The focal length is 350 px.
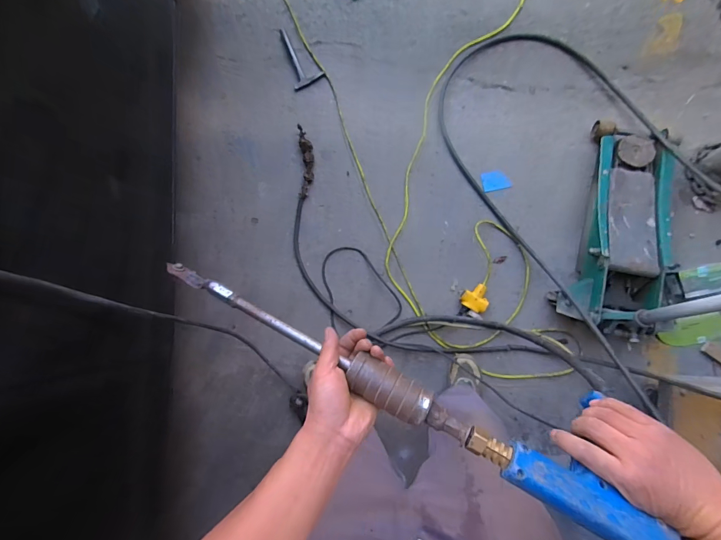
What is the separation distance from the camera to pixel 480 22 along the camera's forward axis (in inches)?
48.67

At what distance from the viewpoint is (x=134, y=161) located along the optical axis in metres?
0.898

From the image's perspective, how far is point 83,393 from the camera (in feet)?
2.313

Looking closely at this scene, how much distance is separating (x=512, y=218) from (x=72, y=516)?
1356 millimetres

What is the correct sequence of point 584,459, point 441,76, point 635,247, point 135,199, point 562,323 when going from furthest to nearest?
1. point 441,76
2. point 562,323
3. point 635,247
4. point 135,199
5. point 584,459

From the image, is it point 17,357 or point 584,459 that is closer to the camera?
point 584,459

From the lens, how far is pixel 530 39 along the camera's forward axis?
1223mm

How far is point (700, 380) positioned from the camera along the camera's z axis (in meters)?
0.980

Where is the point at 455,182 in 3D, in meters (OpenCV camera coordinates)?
(0.321, -0.295, 1.180)

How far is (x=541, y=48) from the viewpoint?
122.5 centimetres

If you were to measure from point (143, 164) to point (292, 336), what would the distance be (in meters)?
0.759

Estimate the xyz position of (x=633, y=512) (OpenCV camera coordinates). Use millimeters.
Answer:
(266, 236, 340)

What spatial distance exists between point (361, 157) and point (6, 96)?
926 mm

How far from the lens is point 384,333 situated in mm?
1160

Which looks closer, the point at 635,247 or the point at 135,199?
the point at 135,199

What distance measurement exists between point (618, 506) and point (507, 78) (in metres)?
1.279

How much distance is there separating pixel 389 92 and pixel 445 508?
4.109 ft

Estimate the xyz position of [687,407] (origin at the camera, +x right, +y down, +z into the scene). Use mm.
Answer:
(802, 338, 855)

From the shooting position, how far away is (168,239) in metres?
0.968

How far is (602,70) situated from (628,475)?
1.351 metres

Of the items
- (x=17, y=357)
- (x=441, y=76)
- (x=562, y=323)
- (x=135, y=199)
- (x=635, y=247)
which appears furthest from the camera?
(x=441, y=76)

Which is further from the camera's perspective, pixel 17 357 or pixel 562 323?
pixel 562 323

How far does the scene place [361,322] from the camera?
1178 millimetres
